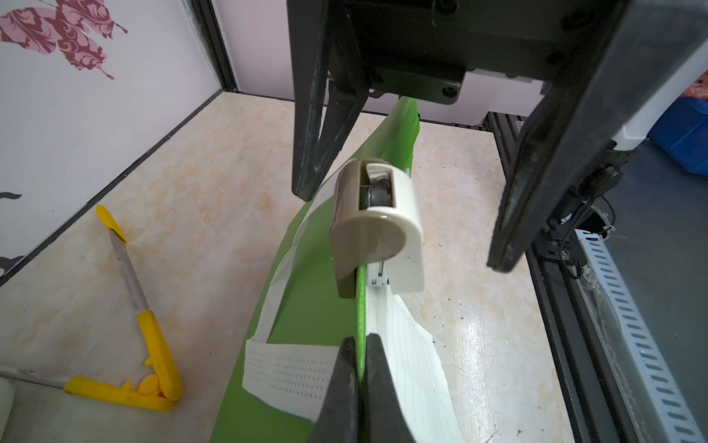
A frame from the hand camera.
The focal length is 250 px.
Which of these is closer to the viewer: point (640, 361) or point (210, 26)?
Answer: Point (640, 361).
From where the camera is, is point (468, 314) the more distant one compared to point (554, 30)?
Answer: Yes.
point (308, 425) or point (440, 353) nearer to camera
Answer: Point (308, 425).
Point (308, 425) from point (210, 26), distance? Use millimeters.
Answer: 837 mm.
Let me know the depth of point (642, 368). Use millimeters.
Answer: 289 mm.
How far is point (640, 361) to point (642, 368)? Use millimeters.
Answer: 9 mm.
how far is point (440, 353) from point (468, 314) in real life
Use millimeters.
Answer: 65 mm.
